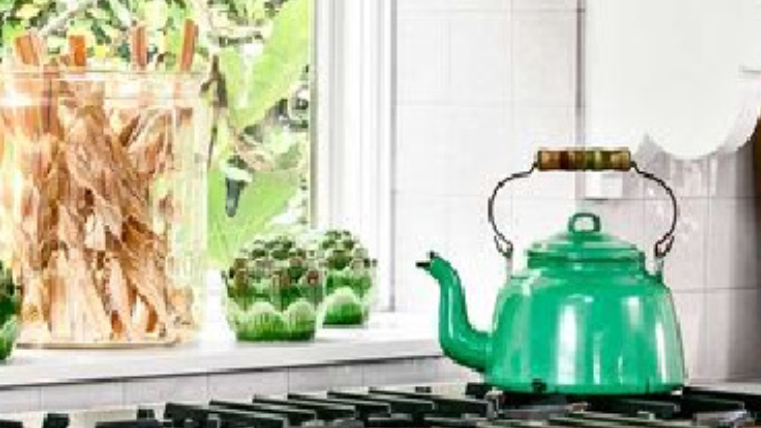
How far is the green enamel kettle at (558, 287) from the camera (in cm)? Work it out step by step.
Endpoints: (419, 269), (664, 269)
Actual size: about 26.0 cm
Apparent size = 664 - 419 = 245 px
Focal length: about 3190 px
Distance = focal length * actual size / apparent size = 3190 * 26.0 / 245 = 338.5 cm
